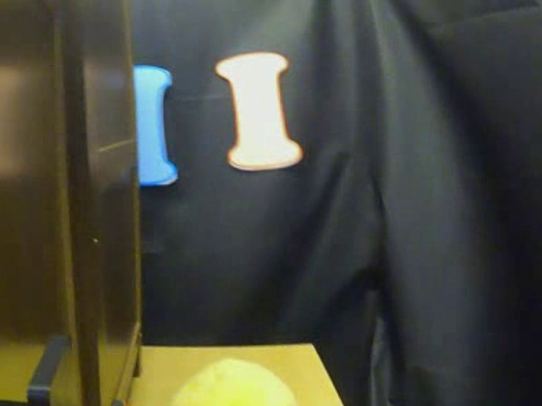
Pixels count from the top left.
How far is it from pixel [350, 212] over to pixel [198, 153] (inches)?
16.0 in
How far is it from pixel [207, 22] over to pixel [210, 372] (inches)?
35.0 in
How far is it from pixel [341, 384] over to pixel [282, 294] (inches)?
12.1 in
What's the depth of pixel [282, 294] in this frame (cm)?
109.1 cm
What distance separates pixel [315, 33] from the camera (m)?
1.104 m
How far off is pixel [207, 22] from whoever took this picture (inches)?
40.2 in
